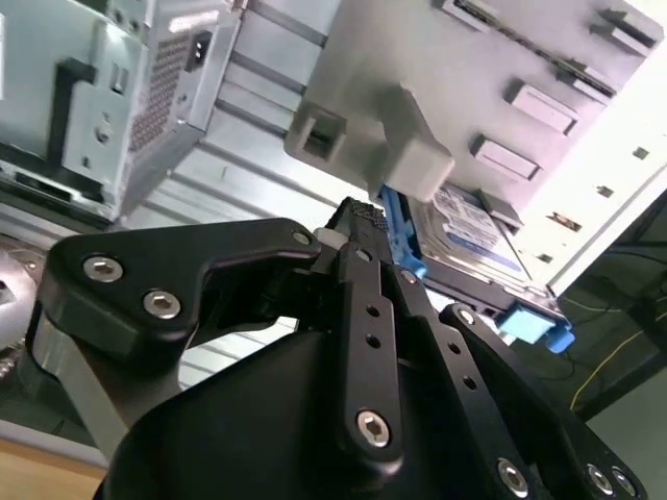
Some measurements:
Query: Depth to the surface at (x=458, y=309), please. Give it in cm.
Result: I'd say 11.8 centimeters.
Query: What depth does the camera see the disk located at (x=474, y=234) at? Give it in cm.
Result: 28.0 centimeters.
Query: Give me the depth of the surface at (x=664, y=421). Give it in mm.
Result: I'd estimate 1446 millimeters.
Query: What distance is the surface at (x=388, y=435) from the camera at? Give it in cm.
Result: The depth is 6.3 centimeters.
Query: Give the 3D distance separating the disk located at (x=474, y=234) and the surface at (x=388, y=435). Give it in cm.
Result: It's about 23.7 centimeters.
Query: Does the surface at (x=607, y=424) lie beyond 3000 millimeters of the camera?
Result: no
